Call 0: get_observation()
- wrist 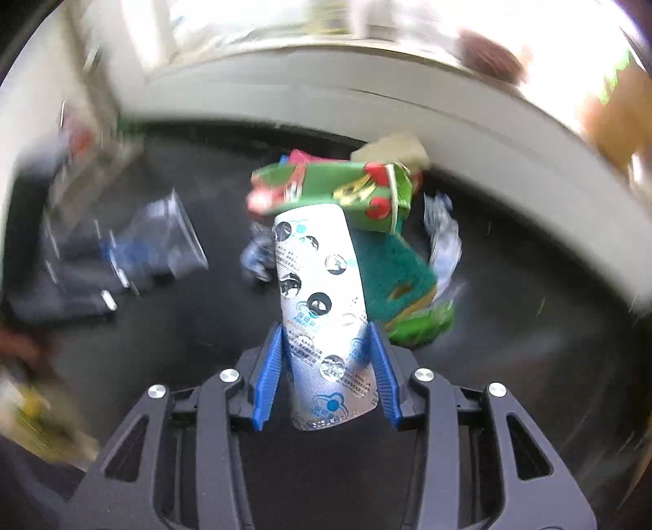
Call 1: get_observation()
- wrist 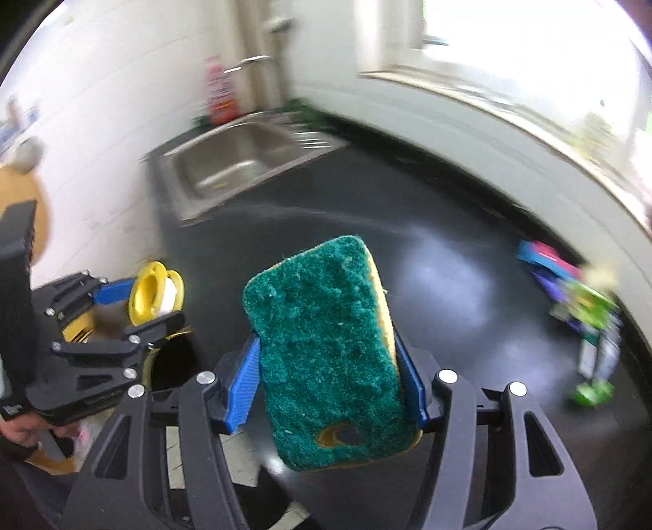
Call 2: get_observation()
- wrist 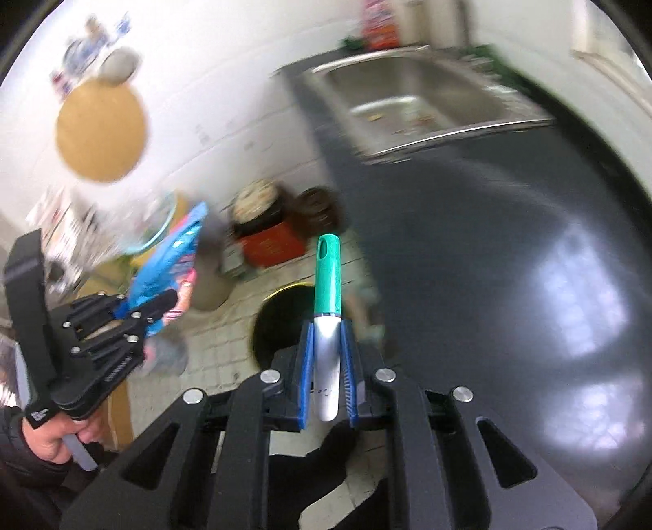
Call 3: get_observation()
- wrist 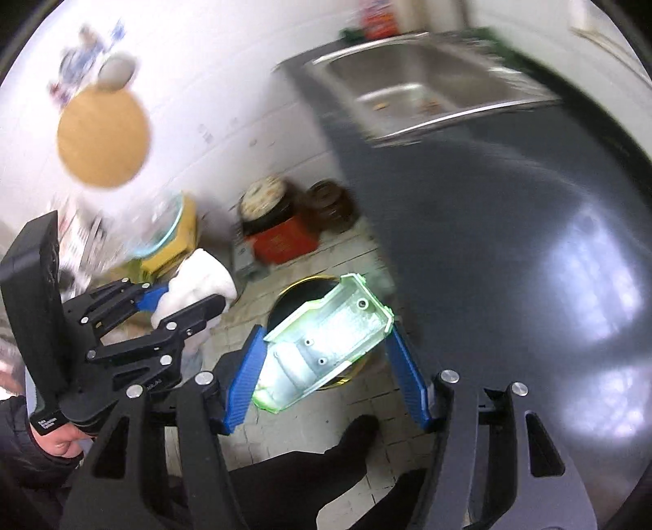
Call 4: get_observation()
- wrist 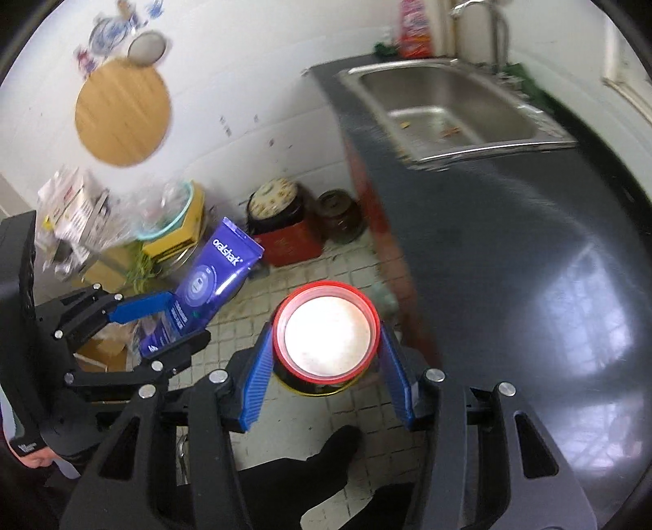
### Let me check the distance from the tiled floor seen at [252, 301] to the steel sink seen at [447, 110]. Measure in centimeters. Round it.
Roughly 112cm.

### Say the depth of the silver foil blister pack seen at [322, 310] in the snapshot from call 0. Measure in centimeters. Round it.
Roughly 12cm.

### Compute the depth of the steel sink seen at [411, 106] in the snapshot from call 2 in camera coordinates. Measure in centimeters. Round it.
Roughly 60cm.

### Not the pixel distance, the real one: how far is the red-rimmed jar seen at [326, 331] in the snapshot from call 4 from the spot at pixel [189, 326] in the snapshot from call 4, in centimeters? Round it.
Roughly 10cm.

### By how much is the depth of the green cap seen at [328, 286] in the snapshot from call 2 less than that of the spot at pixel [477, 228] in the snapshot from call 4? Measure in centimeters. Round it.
11cm.

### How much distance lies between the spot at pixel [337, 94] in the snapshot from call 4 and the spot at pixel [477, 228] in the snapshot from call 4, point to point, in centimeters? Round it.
Roughly 45cm.

